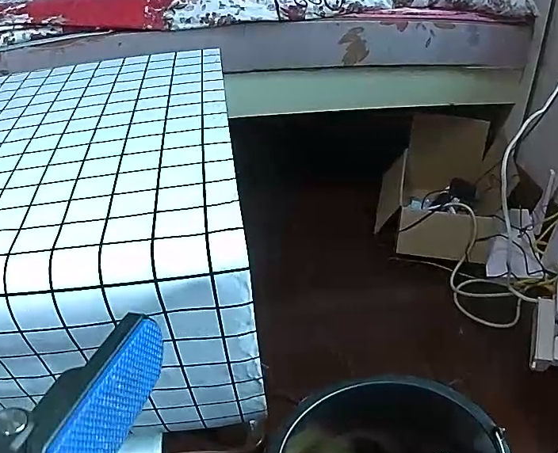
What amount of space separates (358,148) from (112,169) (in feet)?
3.196

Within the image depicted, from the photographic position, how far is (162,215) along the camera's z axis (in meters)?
0.423

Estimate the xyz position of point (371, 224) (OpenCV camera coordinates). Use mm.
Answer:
(211, -4, 1107)

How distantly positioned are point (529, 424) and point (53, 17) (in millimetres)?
1103

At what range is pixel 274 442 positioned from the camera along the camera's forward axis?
45.5 centimetres

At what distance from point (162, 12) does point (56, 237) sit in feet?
1.875

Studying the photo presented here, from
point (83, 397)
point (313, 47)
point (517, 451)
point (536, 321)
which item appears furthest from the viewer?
point (313, 47)

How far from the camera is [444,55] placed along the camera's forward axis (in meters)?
0.935

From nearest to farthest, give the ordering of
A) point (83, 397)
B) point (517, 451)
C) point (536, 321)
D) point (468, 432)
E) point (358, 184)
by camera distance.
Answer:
point (83, 397) → point (468, 432) → point (517, 451) → point (536, 321) → point (358, 184)

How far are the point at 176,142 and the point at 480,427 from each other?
0.450 meters

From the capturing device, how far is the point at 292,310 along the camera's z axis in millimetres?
910

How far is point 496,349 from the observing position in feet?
2.638

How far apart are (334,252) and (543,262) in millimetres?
445

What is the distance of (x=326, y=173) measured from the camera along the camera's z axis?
4.176 ft

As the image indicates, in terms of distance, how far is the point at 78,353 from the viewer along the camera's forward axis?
1.376 feet

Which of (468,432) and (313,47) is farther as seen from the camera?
(313,47)

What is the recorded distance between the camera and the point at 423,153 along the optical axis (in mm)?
1135

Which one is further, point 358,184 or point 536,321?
point 358,184

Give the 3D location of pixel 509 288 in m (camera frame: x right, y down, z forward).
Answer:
(0.461, 0.135, 0.907)

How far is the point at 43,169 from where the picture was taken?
1.638 feet

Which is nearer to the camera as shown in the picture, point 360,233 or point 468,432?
point 468,432

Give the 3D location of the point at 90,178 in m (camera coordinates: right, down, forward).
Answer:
(-0.197, -0.045, 0.479)

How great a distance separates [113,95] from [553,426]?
2.799 ft
